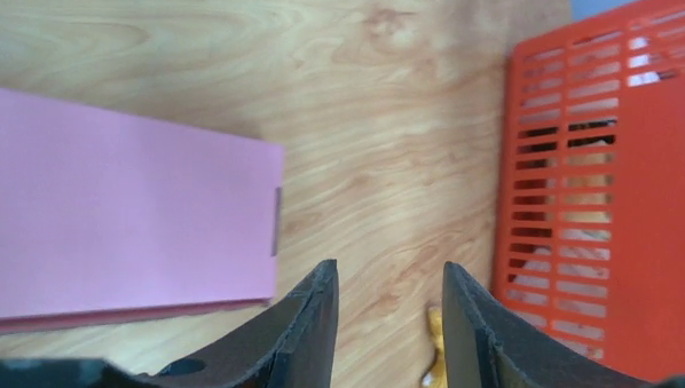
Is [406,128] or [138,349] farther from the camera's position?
[406,128]

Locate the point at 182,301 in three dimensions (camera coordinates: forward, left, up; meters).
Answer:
(0.218, 0.068, -0.046)

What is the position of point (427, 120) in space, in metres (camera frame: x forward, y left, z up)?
(0.383, -0.067, 0.057)

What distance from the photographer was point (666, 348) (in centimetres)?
32.8

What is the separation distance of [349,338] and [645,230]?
0.760ft

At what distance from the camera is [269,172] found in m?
0.252

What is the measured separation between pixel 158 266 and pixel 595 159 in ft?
1.109

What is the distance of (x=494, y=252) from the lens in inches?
17.99

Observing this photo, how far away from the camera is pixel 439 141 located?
1.296 feet

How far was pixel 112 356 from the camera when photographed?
0.742 ft

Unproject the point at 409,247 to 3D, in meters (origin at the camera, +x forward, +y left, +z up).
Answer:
(0.369, -0.051, -0.041)

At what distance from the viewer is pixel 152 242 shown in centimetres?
21.0

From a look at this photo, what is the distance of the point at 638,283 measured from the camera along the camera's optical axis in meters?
0.346

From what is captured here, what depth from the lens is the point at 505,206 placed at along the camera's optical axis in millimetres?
445

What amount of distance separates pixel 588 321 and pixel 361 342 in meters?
0.187

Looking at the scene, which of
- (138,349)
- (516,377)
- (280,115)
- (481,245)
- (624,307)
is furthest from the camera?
(481,245)

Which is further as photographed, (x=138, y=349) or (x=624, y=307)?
(x=624, y=307)

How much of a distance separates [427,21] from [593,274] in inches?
9.41

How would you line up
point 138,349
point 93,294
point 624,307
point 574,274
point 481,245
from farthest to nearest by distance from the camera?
point 481,245 → point 574,274 → point 624,307 → point 138,349 → point 93,294

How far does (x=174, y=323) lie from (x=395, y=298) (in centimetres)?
16.6

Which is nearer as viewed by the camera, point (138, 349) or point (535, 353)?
point (535, 353)

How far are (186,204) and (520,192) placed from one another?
0.312 m

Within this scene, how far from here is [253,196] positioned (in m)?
0.245
